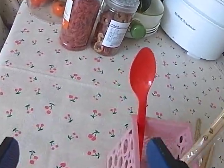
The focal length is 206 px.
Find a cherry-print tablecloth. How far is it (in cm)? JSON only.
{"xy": [58, 94], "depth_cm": 31.4}
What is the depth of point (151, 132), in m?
0.210
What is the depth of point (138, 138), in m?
0.183
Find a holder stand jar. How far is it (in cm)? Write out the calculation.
Location: (83, 11)
Edge pixels: (65, 4), (97, 14)
Apparent size = √((97 - 65)² + (14 - 4)²) = 34 px
Actual size ≈ 5.4 cm
Depth = focal length · actual size / apparent size = 206 · 5.4 / 34 = 32.7 cm
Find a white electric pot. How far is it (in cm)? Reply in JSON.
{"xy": [201, 17], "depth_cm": 37.9}
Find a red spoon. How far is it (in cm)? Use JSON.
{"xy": [142, 78], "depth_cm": 18.5}
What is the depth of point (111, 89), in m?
0.345
